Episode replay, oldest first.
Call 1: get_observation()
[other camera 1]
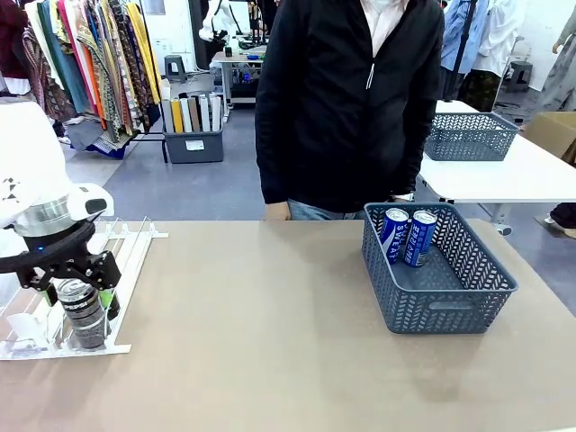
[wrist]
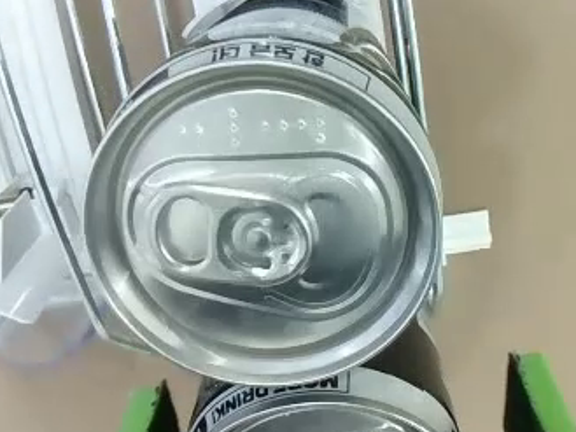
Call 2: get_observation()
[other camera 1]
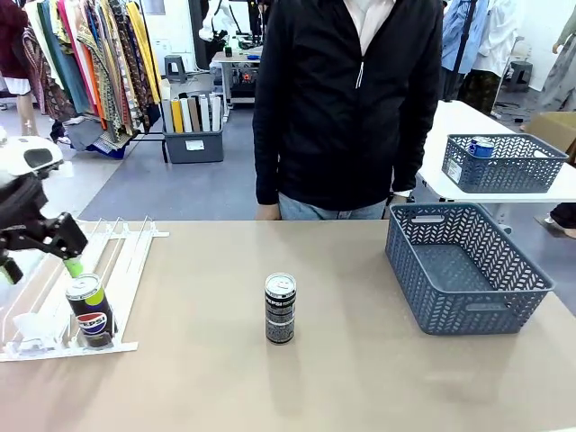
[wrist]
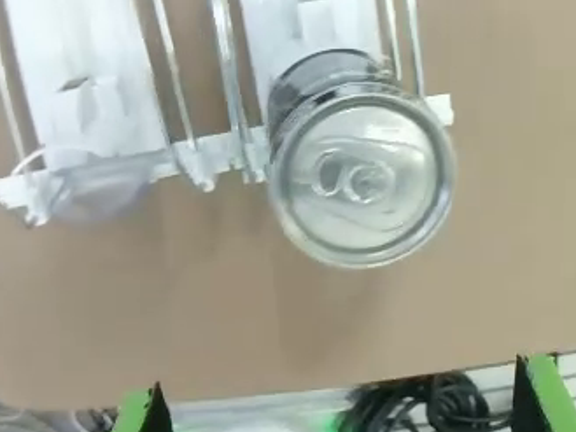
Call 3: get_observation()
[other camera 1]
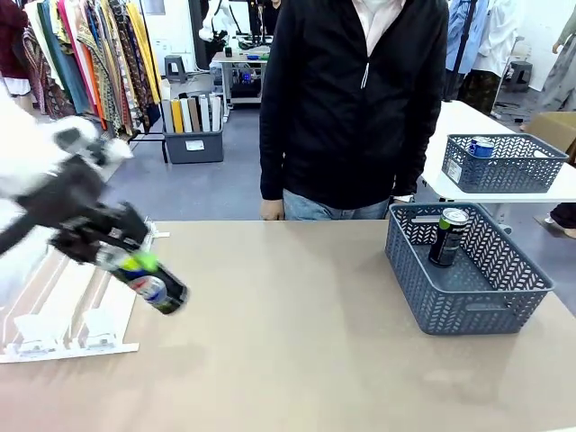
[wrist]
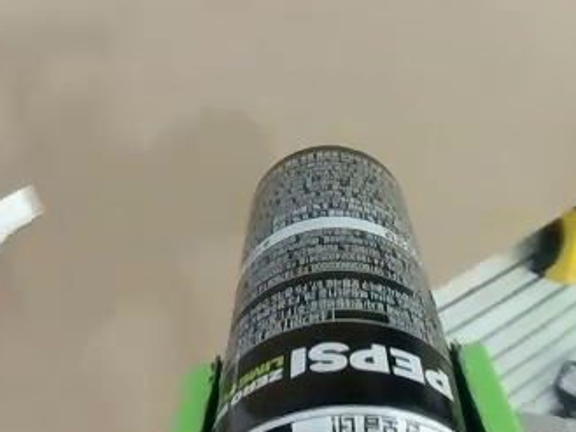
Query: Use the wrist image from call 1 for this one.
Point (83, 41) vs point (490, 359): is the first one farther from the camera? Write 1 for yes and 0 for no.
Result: 0
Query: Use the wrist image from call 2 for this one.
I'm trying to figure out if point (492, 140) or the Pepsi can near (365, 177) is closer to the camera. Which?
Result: the Pepsi can near (365, 177)
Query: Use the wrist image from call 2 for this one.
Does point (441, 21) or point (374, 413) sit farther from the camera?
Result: point (374, 413)
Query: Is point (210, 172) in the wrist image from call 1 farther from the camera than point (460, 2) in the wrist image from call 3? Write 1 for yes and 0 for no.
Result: 0
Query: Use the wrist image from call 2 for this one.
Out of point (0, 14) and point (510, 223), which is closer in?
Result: point (0, 14)
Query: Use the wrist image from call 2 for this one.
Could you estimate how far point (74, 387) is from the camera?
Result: around 37.9cm
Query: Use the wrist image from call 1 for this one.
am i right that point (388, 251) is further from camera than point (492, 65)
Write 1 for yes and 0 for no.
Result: 0
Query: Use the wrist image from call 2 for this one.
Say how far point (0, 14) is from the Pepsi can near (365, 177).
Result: around 22.5cm
